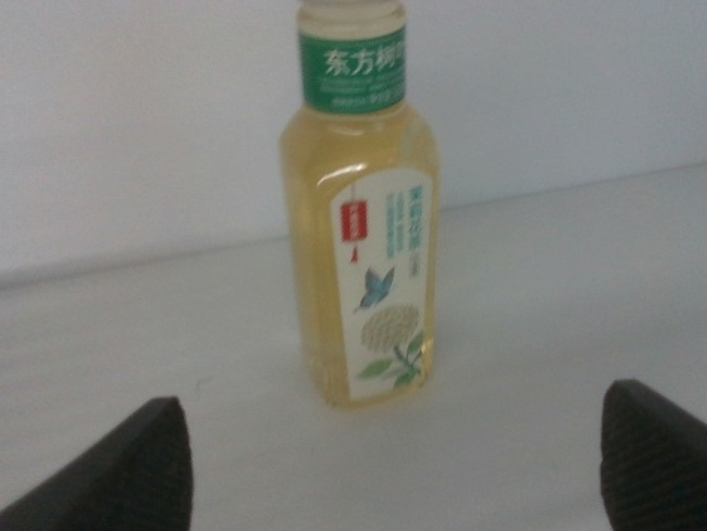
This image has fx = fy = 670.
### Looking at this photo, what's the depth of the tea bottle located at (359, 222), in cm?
26.2 cm

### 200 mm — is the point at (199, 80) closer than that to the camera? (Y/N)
N

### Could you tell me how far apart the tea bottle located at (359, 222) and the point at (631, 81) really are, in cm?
28.4 cm

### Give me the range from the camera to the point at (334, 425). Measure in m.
0.325 m

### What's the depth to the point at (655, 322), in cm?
36.9 cm

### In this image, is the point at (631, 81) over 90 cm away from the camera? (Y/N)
N

